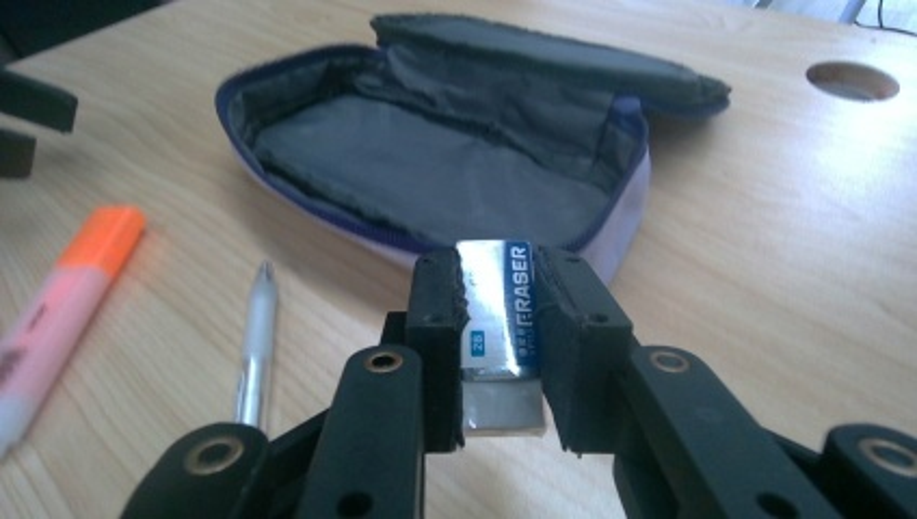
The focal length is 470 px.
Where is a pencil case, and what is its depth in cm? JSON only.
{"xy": [440, 137], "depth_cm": 27.0}
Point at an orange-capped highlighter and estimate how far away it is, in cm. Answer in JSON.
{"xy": [35, 344], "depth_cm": 18.6}
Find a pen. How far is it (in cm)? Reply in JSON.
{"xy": [262, 297], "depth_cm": 20.4}
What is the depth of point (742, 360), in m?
0.178
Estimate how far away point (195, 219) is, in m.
0.249
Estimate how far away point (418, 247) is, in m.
0.176
